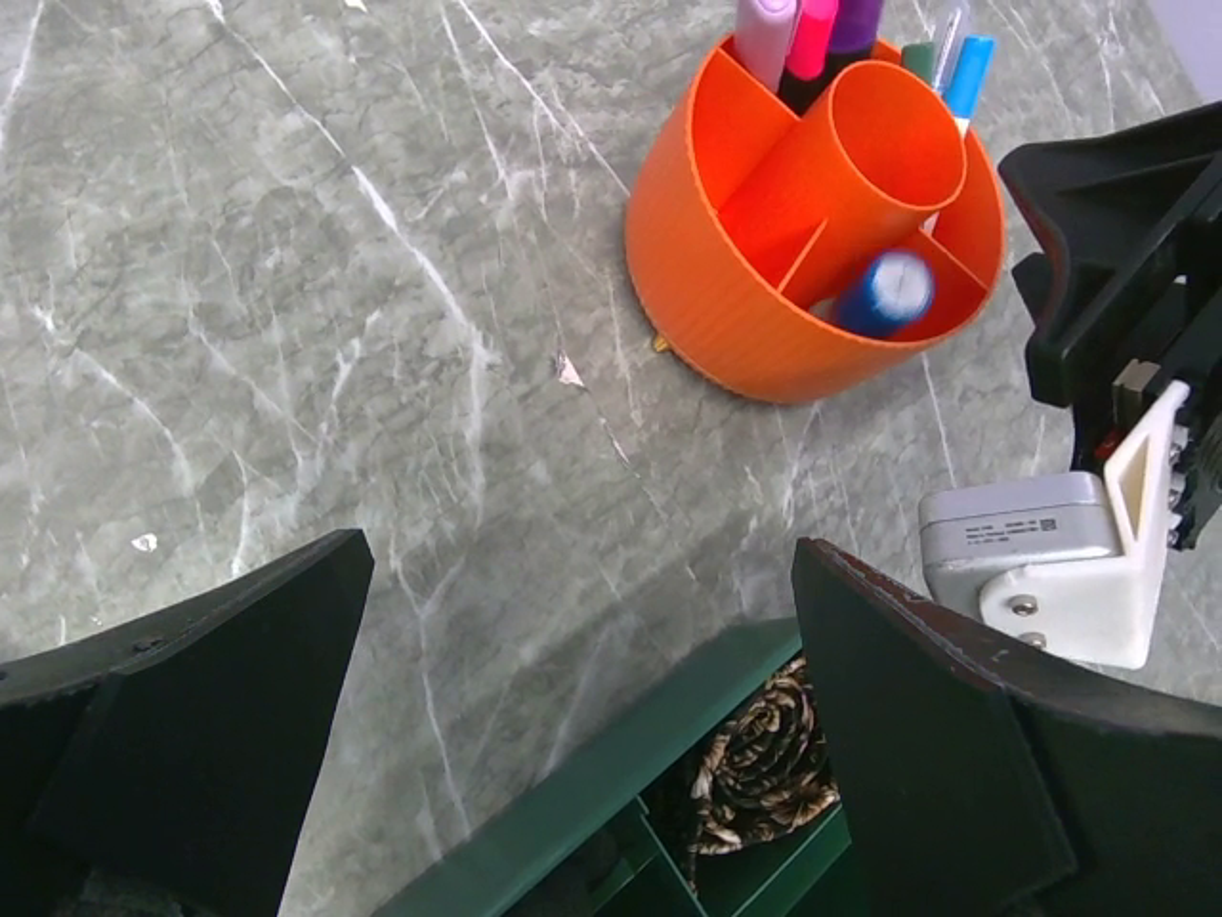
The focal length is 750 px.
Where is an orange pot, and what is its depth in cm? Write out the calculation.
Pixel: (760, 209)
Edge pixels: (627, 221), (1003, 225)
Size in pixels = √((1003 - 627)² + (225 - 221)²) = 376 px
Physical size ≈ 16.1 cm
Distance from the camera = focal length × physical size / size in pixels = 750 × 16.1 / 376 = 32.1 cm
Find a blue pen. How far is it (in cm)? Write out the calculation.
Pixel: (892, 295)
Edge pixels: (864, 277), (910, 323)
Size in pixels = √((910 - 864)² + (323 - 277)²) = 65 px
Physical size ≈ 2.5 cm
Distance from the camera = focal length × physical size / size in pixels = 750 × 2.5 / 65 = 28.8 cm
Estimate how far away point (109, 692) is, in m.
0.07
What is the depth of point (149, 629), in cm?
9.2
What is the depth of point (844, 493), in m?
0.38
